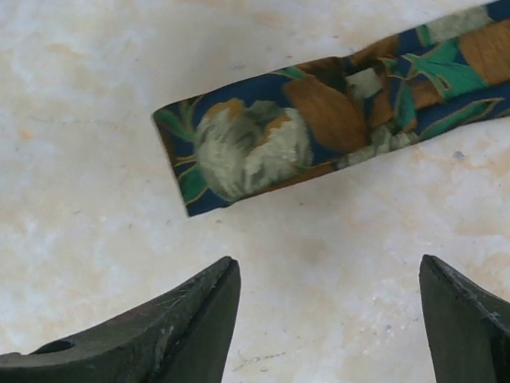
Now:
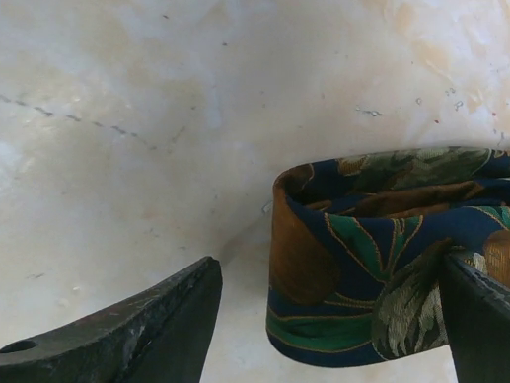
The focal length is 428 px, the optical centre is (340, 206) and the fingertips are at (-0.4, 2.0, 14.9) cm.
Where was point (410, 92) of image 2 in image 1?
[261, 45]
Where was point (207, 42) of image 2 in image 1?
[128, 62]
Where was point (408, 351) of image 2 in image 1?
[241, 191]
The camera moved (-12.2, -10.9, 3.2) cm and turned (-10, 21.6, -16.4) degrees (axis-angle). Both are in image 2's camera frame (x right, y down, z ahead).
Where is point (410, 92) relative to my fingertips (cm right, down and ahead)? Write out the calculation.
Match in image 1: (261, 45)
Lens distortion: small
Without the rotation = (261, 45) rotated by (10, -21.6, 16.4) degrees = (134, -125)
Disparity in x = 134 - 410 = -276 px
Pixels from centre = 134 - 340 = -206 px
Depth = (focal length * move right - pixels from centre * move ahead) / disparity = (428 * (-12.2) - (-206) * 3.2) / (-276) = (-5221.6 - (-659.2)) / (-276) = -4562.4 / (-276) = 16.5 cm
Right of the camera = (x - centre x) * depth / focal length = (410 - 340) * 16.5 / 428 = 2.7 cm
Down from the camera = (y - centre y) * depth / focal length = (92 - 206) * 16.5 / 428 = -4.4 cm
Offset = (right, down, depth) - fingertips = (2.7, -4.4, 16.5) - (-0.4, 2.0, 14.9) = (3.1, -6.4, 1.6) cm
Between the fingers? no
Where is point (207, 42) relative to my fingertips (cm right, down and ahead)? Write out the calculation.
Match in image 1: (128, 62)
Lens distortion: small
Without the rotation = (128, 62) rotated by (10, -21.6, 16.4) degrees = (-81, -204)
Disparity in x = -81 - 207 = -288 px
Pixels from centre = -81 - 340 = -421 px
Depth = (focal length * move right - pixels from centre * move ahead) / disparity = (428 * (-12.2) - (-421) * 3.2) / (-288) = (-5221.6 - (-1347.2)) / (-288) = -3874.4 / (-288) = 13.5 cm
Right of the camera = (x - centre x) * depth / focal length = (207 - 340) * 13.5 / 428 = -4.2 cm
Down from the camera = (y - centre y) * depth / focal length = (42 - 206) * 13.5 / 428 = -5.2 cm
Offset = (right, down, depth) - fingertips = (-4.2, -5.2, 13.5) - (-0.4, 2.0, 14.9) = (-3.8, -7.2, -1.4) cm
Between the fingers? no
